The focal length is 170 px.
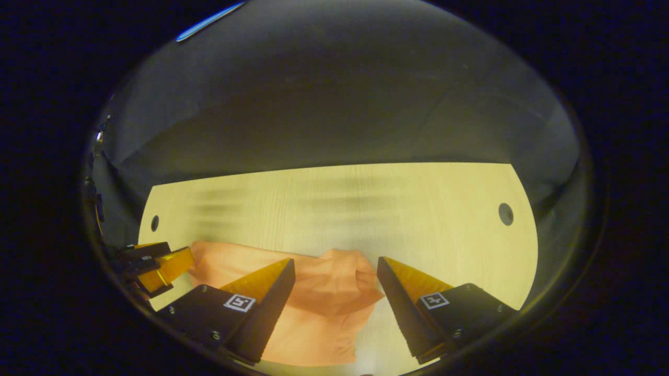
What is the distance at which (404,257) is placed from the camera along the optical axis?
0.906 feet

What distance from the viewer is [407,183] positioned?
374 millimetres

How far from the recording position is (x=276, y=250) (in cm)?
30.2

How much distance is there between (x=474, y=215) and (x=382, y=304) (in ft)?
0.983

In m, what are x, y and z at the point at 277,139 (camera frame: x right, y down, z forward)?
(-0.118, -0.121, 0.311)

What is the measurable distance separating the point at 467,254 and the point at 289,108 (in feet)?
1.535

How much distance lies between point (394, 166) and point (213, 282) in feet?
1.787

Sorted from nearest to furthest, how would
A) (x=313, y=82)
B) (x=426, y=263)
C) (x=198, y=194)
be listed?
(x=313, y=82)
(x=426, y=263)
(x=198, y=194)

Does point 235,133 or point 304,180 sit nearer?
point 235,133

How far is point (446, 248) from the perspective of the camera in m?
0.269

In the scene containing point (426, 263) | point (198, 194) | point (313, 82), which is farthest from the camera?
point (198, 194)

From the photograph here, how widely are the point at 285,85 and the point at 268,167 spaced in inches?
9.75

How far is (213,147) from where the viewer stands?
0.289 m

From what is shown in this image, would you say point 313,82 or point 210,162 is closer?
point 313,82

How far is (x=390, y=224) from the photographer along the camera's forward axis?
0.318 meters

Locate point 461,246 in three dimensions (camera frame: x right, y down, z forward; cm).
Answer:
(26.5, 12.9, 26.3)

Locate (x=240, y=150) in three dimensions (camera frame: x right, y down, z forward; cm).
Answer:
(-21.0, -10.5, 32.0)

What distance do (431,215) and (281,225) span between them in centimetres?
32.2

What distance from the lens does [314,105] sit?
23.5 centimetres

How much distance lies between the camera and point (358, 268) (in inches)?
10.73

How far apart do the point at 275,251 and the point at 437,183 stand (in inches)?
16.05

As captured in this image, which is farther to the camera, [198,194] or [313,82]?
[198,194]

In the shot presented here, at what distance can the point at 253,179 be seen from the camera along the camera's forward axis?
0.417m
